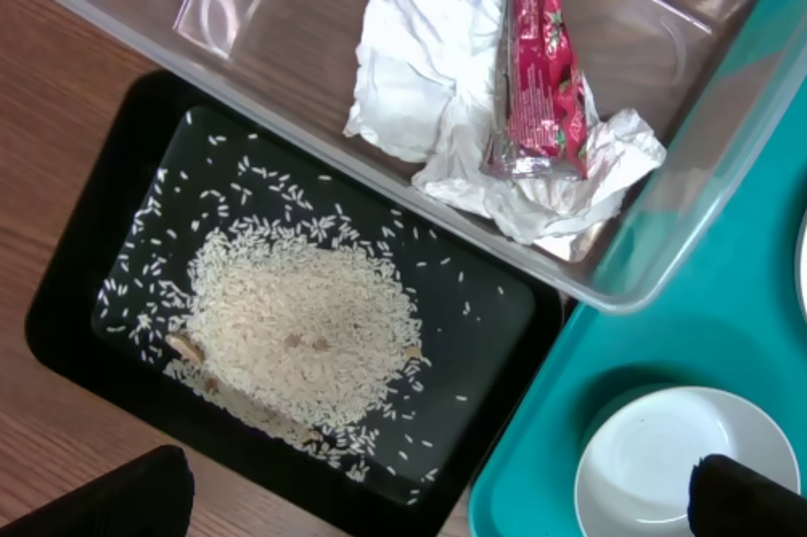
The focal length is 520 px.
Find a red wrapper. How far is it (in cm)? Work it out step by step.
Location: (540, 134)
Opposite edges: (495, 89), (582, 89)
Size in the image = 582 - 495 = 87 px
True size: about 4.4 cm
Depth = focal length * true size / size in the image = 520 * 4.4 / 87 = 26.3 cm
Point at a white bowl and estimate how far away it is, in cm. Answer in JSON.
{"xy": [687, 423], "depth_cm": 32.2}
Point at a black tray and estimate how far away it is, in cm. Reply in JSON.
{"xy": [94, 362], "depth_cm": 32.9}
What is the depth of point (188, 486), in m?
0.10
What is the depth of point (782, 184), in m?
0.31
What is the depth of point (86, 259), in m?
0.32
